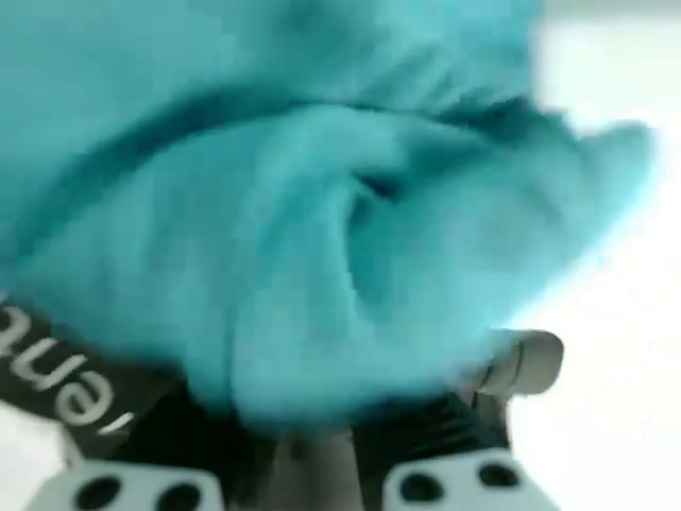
Q1. Which is closer to the camera if you compare the spot at pixel (593, 29) and the spot at pixel (195, 448)?
A1. The spot at pixel (195, 448)

Q2. Judging by depth only, is the spot at pixel (511, 475) nearer to the viewer than the spot at pixel (630, 380)?
A2. Yes

Q3. How much deeper does the spot at pixel (593, 434) sit in the image than the spot at pixel (515, 472)? Spell it out.
A3. Twelve centimetres

Q4. depth from camera for the spot at pixel (676, 48)
Spell it out.
A4. Twelve centimetres

Q5. Find the real distance, not the image one, between the spot at pixel (593, 434) and the spot at pixel (511, 475). Spell it out.
A5. Fourteen centimetres

Q6. What is the distance between the spot at pixel (630, 380) and the spot at pixel (515, 472), measured point to point? Spell it out.
A6. Thirteen centimetres

